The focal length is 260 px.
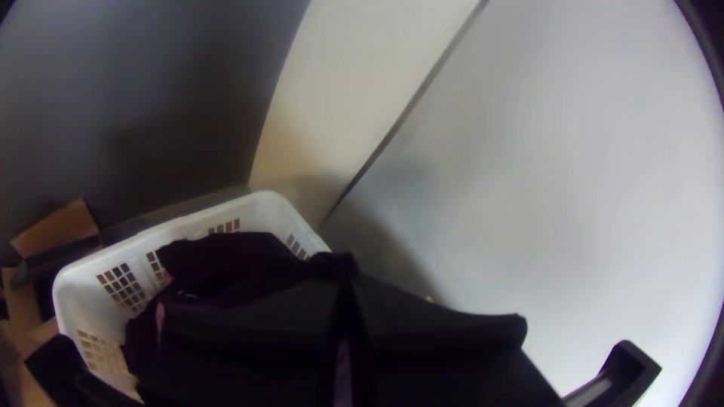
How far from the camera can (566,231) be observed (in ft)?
1.344

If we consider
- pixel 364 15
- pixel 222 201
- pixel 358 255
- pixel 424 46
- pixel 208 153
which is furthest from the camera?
pixel 222 201

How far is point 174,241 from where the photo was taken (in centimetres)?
41.4

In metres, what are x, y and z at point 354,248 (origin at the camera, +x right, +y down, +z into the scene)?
(0.039, 0.141, 0.914)

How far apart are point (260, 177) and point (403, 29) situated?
3.320ft

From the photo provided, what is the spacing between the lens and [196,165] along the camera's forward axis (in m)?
1.103

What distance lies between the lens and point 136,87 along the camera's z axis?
599 mm

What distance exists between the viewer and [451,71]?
0.513 m

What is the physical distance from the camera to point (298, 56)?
869 millimetres

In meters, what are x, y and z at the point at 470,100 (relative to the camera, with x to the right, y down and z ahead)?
(0.288, -0.245, 0.504)

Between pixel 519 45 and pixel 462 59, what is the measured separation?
0.482 ft

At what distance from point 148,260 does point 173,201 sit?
0.946 m

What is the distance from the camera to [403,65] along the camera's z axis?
596mm

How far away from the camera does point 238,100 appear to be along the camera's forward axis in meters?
0.959

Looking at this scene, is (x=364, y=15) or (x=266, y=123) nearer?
(x=364, y=15)

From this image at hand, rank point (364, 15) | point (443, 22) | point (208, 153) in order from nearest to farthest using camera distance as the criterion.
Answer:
point (443, 22)
point (364, 15)
point (208, 153)

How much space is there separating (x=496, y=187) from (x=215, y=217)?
61.7 cm

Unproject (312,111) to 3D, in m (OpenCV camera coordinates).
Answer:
(-0.113, -0.352, 0.890)

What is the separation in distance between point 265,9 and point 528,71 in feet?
2.705

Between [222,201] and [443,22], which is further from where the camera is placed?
[222,201]

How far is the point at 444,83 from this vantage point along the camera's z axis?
0.536 meters

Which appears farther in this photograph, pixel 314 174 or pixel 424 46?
pixel 314 174

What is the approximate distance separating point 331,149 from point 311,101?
20.0 cm
